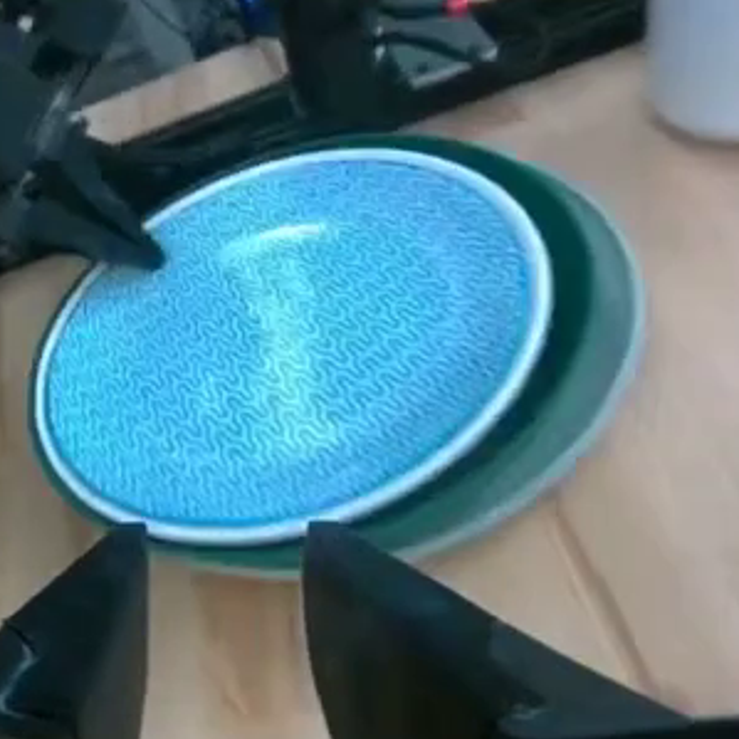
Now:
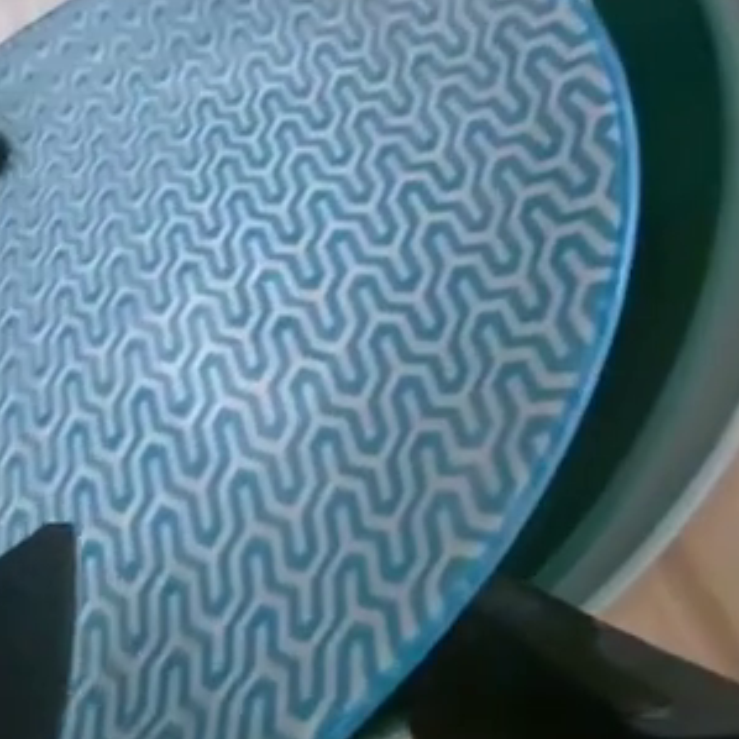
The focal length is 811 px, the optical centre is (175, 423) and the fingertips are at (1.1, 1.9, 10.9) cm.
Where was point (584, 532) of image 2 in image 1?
[489, 474]
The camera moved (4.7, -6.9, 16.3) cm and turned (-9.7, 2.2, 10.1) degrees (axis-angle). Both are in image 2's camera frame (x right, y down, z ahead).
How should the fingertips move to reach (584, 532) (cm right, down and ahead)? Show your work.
In image 1: (489, 474)
Lens distortion: small
With the camera's turn undone = (489, 474) rotated by (9.7, -2.2, -10.1) degrees = (448, 284)
Parallax in y = 284 − 532 = -248 px
Pixels from centre = 284 − 423 = -139 px
Depth = (focal length × move down − pixels from centre × move ahead) / parallax = (811 × (-6.9) − (-139) × 16.3) / (-248) = (-5595.9 − (-2265.7)) / (-248) = -3330.2 / (-248) = 13.4 cm
Right of the camera = (x − centre x) × depth / focal length = (584 − 175) × 13.4 / 811 = 6.8 cm
Down from the camera = (y − centre y) × depth / focal length = (532 − 423) × 13.4 / 811 = 1.8 cm
Offset = (right, down, depth) − fingertips = (6.8, 1.8, 13.4) − (1.1, 1.9, 10.9) = (5.7, -0.1, 2.5) cm
Between the fingers? no
